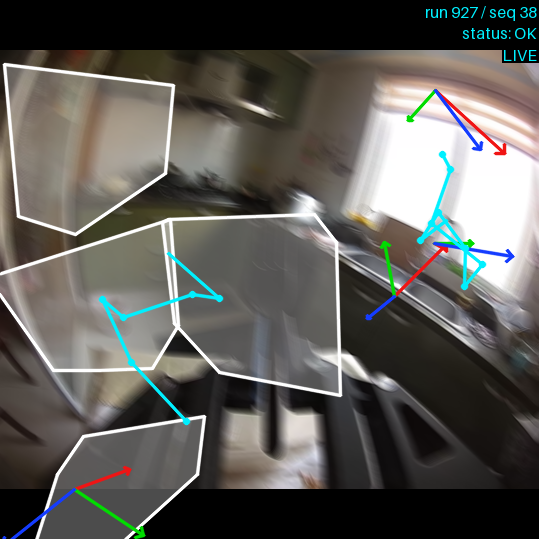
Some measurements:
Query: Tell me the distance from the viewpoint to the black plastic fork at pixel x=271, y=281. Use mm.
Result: 128 millimeters
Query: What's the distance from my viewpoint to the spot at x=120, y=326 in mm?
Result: 1131 millimeters
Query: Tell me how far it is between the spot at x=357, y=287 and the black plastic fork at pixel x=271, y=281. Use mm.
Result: 911 millimeters
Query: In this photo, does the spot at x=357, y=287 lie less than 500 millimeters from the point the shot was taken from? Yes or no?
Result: no
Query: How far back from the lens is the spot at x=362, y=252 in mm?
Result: 1273 millimeters
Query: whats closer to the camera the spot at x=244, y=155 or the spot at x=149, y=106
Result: the spot at x=149, y=106
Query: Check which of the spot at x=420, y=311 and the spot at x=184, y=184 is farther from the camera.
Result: the spot at x=184, y=184
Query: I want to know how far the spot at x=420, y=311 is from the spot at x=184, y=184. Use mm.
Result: 2005 millimeters
